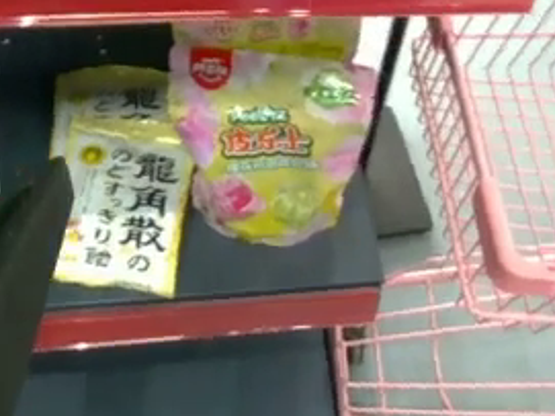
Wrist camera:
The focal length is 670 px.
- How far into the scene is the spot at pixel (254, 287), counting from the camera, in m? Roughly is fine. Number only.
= 0.66
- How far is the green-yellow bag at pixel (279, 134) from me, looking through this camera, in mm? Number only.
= 576
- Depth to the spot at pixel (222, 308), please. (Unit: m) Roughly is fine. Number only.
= 0.65
